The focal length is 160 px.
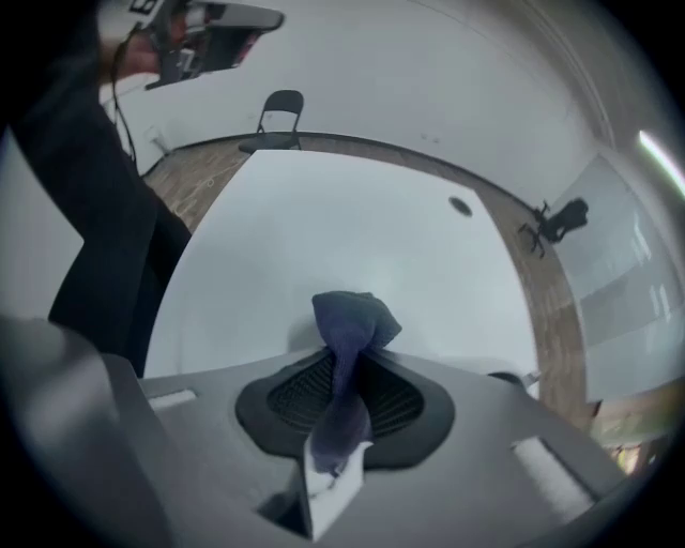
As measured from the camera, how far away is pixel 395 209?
0.849 feet

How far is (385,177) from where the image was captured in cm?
30.2

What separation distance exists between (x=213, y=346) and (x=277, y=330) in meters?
0.074

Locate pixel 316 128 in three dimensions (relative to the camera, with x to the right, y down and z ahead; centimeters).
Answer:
(-44.3, -200.5, 182.0)

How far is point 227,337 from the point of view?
13.7 cm

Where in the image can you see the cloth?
[348, 316]

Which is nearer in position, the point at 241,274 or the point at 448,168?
the point at 241,274

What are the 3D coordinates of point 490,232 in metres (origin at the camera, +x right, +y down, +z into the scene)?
(0.326, -0.086, 0.290)

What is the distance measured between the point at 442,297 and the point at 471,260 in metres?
0.108

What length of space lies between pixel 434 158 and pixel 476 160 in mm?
771

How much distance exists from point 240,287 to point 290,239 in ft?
0.282

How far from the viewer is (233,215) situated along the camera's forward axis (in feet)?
0.672

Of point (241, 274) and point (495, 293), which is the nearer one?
point (241, 274)

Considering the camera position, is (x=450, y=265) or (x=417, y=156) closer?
(x=450, y=265)

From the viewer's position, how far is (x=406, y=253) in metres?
0.221

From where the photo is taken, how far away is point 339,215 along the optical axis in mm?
232

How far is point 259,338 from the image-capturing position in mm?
144

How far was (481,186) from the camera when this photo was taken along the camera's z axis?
206.9cm
